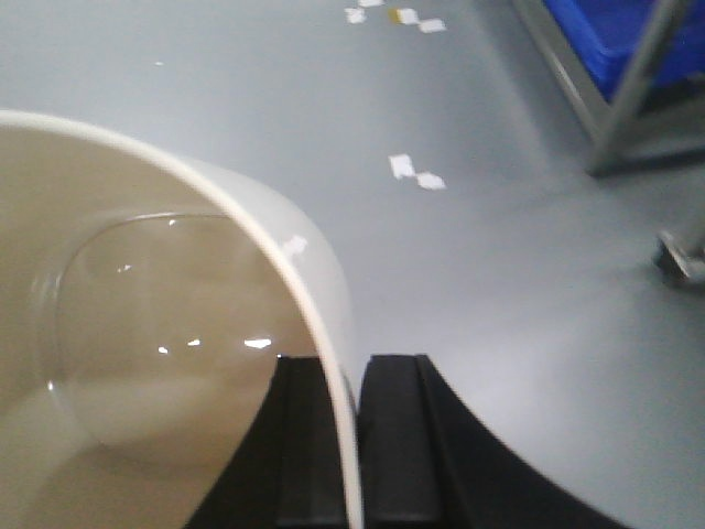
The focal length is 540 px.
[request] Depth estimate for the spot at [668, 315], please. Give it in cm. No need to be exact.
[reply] 111cm
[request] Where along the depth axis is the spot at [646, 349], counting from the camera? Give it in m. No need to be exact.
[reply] 1.08m
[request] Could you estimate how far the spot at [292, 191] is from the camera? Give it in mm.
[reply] 1360mm
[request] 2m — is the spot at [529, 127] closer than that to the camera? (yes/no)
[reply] yes
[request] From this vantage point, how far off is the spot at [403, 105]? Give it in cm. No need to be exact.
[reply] 151cm
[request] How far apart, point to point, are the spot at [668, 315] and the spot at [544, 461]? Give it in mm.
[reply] 404mm
